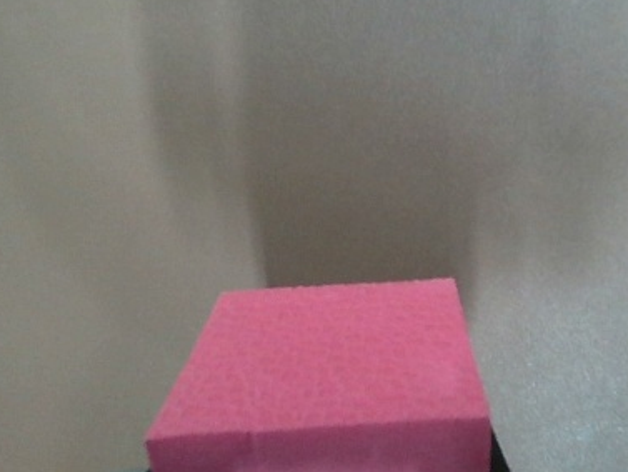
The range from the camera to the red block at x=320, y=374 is 13.0 centimeters.
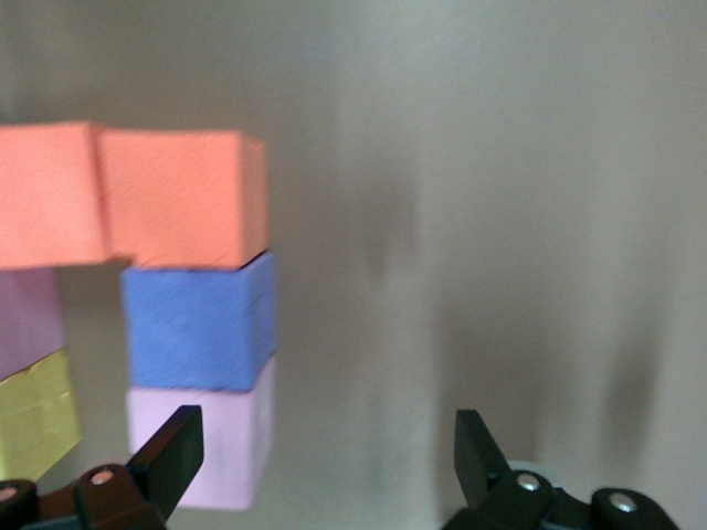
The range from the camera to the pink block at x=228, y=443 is 20.3 centimeters.
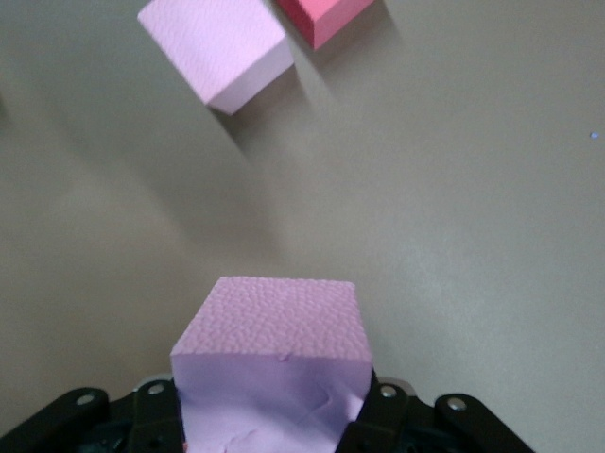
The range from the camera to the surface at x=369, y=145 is 27.1 centimeters.
